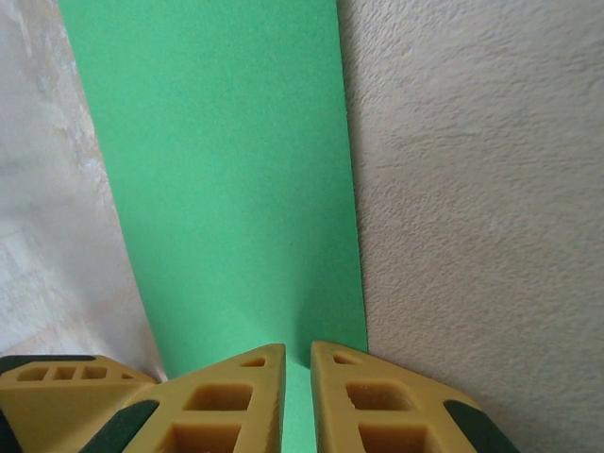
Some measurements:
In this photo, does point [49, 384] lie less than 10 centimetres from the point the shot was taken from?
no

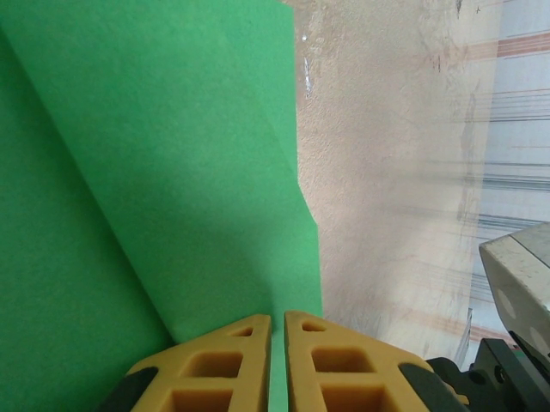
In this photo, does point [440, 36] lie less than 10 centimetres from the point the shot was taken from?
no

